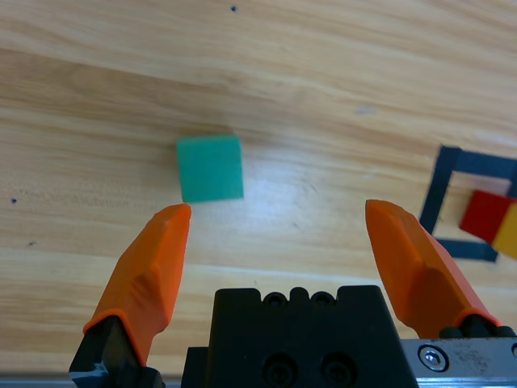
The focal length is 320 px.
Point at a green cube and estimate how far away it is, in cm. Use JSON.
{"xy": [208, 159], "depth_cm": 20.0}
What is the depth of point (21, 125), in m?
0.21
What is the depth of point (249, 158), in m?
0.24
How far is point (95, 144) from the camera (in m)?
0.23
